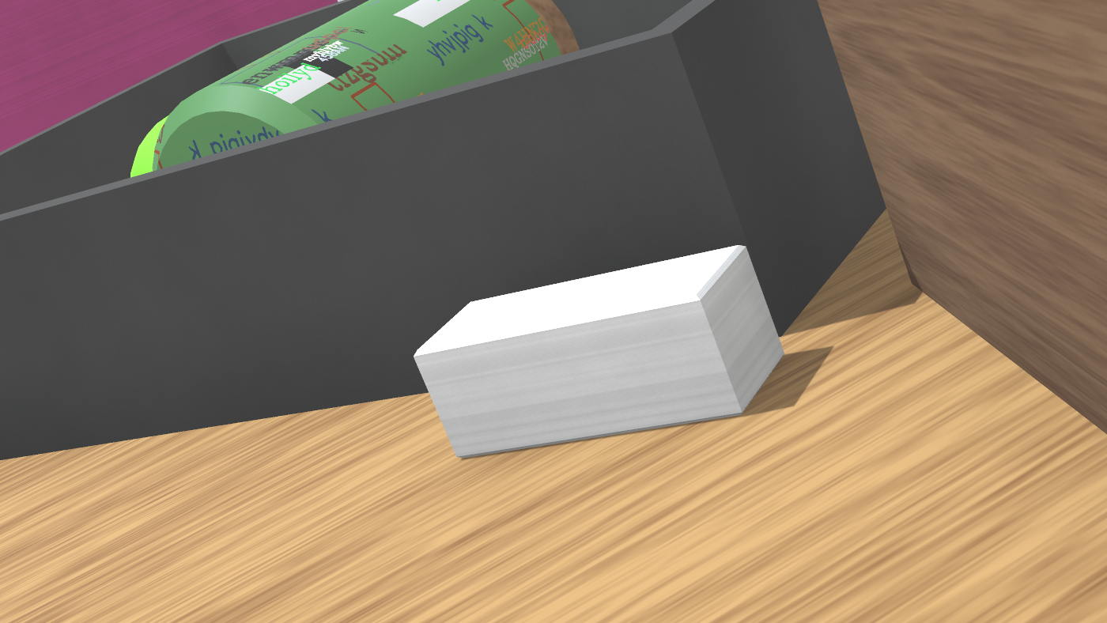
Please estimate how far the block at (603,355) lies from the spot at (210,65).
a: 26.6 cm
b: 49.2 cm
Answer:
b
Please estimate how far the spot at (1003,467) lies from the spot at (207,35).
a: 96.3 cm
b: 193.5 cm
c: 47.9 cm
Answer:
b
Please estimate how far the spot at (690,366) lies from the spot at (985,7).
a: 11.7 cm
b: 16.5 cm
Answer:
a
